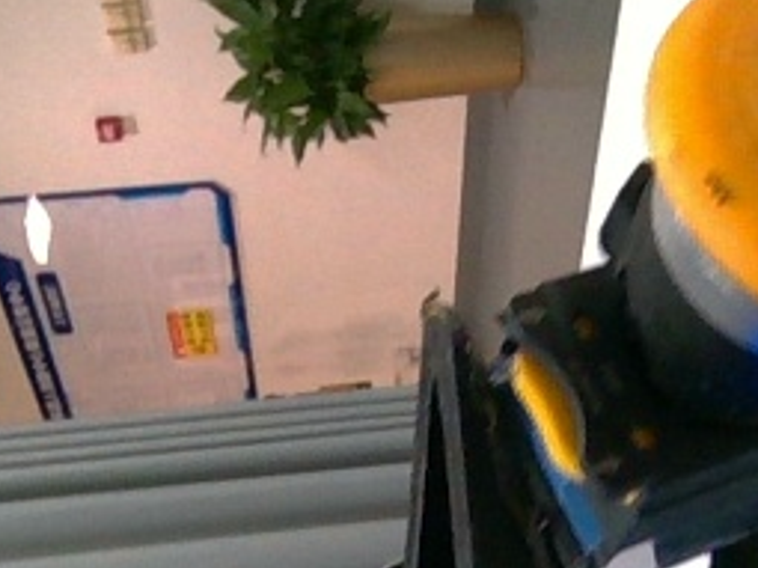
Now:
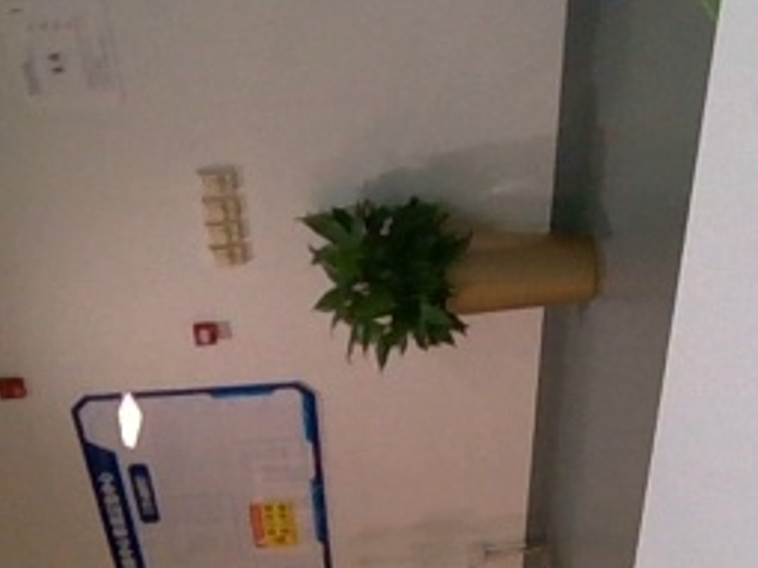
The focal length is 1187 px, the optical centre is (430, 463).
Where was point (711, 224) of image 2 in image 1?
out of view
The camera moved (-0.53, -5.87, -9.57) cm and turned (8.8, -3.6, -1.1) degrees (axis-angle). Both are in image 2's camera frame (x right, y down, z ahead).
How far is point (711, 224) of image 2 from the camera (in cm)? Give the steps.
Same point in image 1: out of view, so can't triangulate
Depth ≈ 51.0 cm
